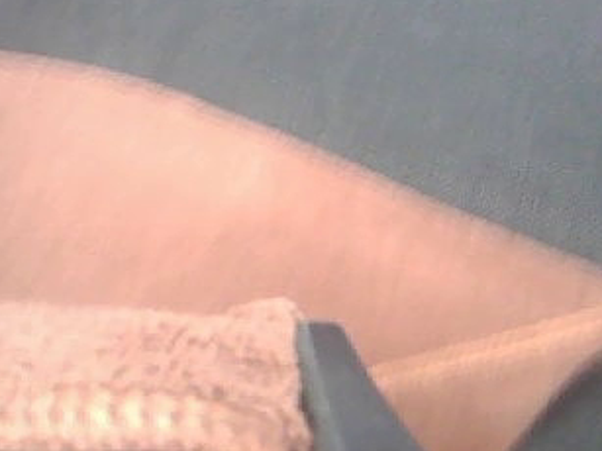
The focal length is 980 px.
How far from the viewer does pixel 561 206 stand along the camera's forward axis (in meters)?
0.324

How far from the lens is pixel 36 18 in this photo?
361mm

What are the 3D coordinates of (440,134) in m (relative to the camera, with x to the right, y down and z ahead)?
(0.048, -0.032, 0.339)

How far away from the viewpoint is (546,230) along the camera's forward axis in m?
0.319

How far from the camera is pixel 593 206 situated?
1.065 ft

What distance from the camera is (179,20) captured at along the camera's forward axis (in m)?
0.364

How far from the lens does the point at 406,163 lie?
331 mm

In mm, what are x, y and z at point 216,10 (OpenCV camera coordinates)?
(-32, -82, 367)

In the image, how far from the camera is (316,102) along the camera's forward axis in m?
0.344

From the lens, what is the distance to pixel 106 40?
357 millimetres
